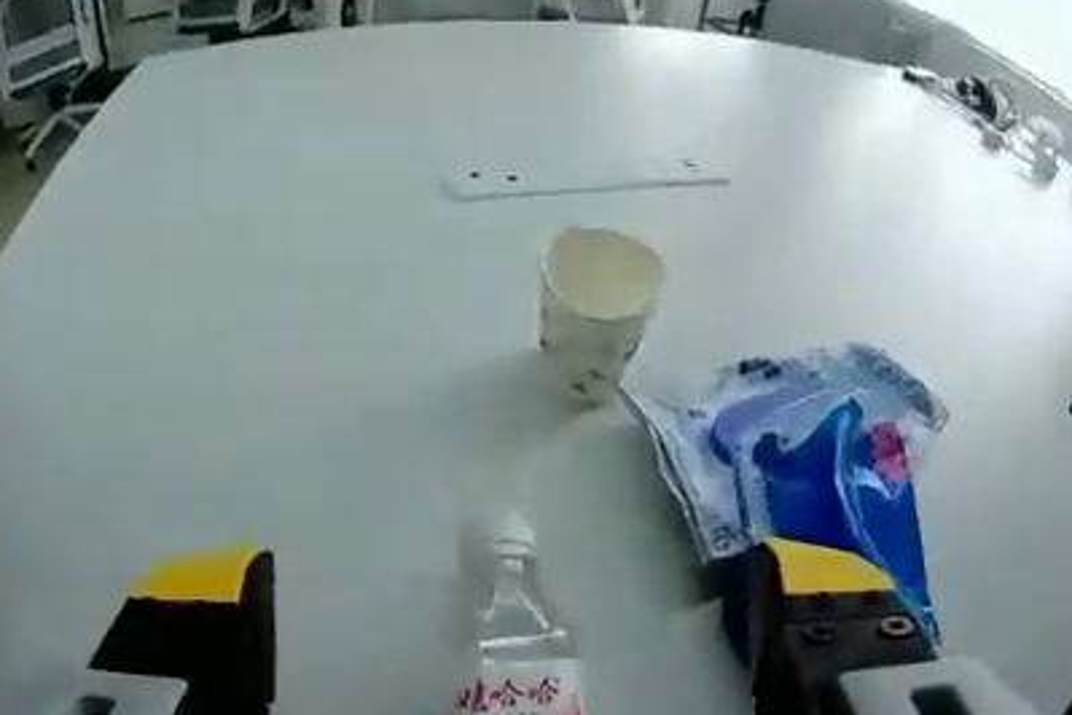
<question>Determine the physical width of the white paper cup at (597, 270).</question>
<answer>approx. 5.3 cm</answer>
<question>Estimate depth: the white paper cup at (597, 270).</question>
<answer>approx. 30.2 cm</answer>
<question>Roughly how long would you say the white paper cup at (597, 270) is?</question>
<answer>approx. 8.7 cm</answer>
